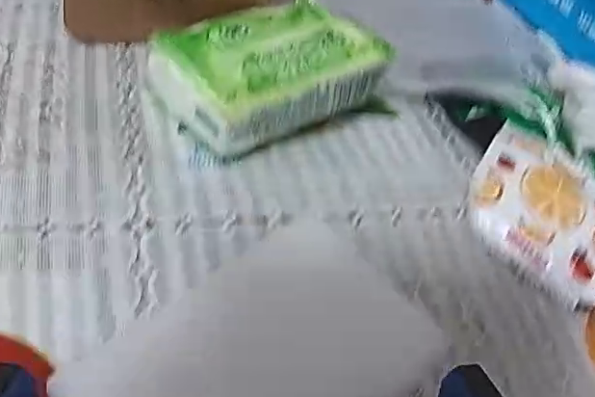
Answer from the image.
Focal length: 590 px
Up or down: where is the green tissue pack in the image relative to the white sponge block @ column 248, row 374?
up
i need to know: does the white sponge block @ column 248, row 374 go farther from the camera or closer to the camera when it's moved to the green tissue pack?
farther
